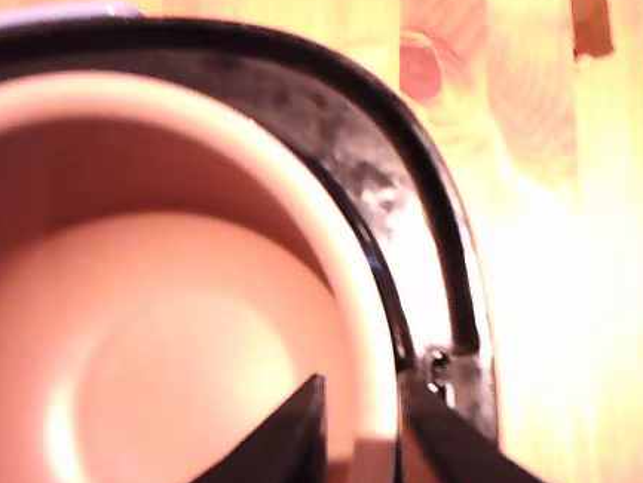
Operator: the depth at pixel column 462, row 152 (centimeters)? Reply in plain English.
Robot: The range from the camera to pixel column 462, row 152 is 32.7 centimeters.
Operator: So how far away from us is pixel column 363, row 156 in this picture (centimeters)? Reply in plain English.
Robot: The distance from the camera to pixel column 363, row 156 is 17.6 centimeters.
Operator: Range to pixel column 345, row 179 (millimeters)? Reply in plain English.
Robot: Pixel column 345, row 179 has a depth from the camera of 175 millimeters.
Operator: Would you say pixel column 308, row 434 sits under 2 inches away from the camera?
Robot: No.
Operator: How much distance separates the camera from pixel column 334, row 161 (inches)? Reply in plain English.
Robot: Pixel column 334, row 161 lies at roughly 7.0 inches from the camera.
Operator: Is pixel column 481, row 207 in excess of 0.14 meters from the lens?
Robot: Yes.
